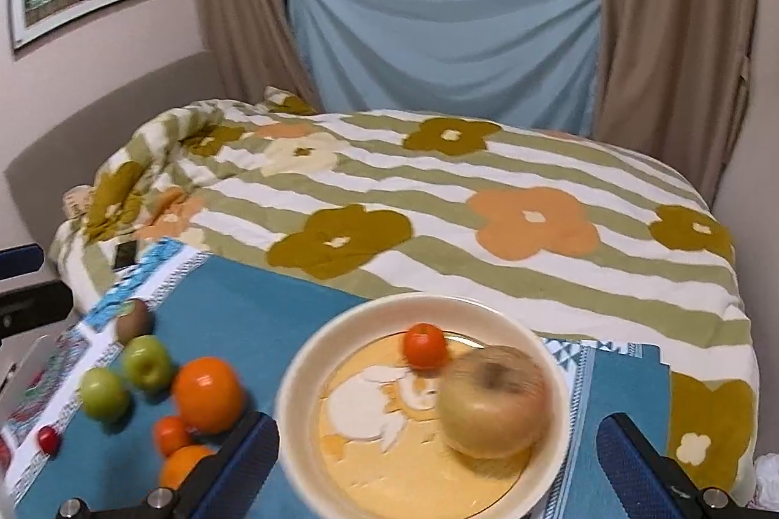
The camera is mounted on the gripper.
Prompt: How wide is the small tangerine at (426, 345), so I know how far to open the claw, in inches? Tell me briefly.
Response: It measures about 1.4 in.

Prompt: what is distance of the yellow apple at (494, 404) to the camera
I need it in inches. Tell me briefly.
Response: It's roughly 8.1 in from the lens.

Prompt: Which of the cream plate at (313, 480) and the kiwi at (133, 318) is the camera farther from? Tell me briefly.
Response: I think the kiwi.

